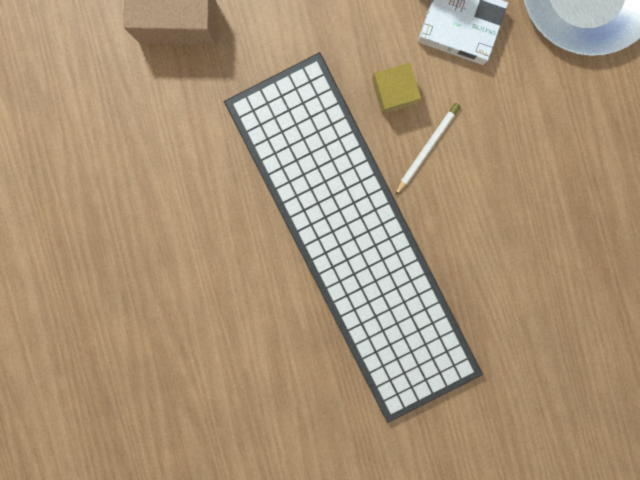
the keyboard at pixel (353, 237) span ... 432 millimeters
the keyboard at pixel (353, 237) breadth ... 128 millimeters
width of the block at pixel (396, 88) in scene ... 47 millimeters
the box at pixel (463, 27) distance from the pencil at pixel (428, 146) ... 144 millimeters
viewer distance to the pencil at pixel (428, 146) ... 931 millimeters
